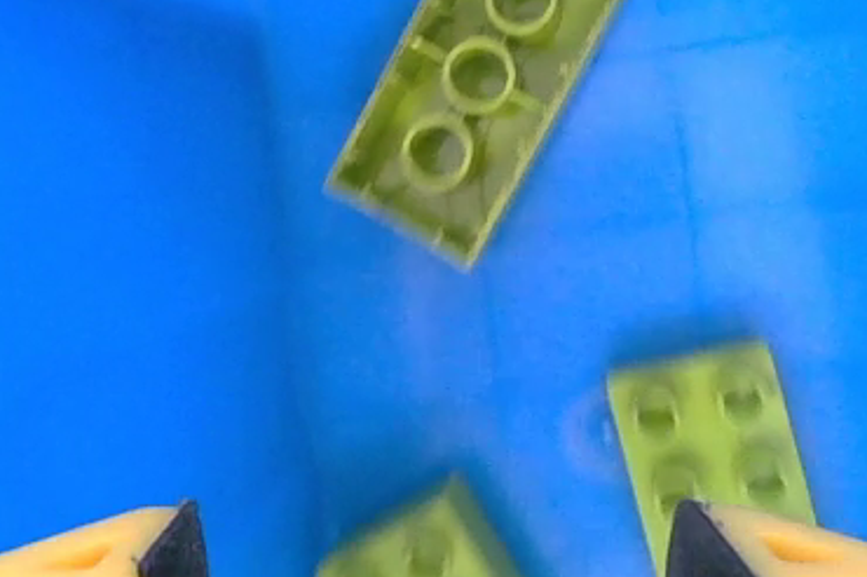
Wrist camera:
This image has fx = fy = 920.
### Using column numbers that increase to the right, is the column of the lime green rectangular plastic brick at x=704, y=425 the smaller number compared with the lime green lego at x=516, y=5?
no

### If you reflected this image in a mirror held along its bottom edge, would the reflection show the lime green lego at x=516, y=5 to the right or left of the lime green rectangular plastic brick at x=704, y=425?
left

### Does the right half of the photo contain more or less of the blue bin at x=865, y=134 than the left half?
more

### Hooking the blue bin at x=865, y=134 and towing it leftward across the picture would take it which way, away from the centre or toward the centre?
toward the centre

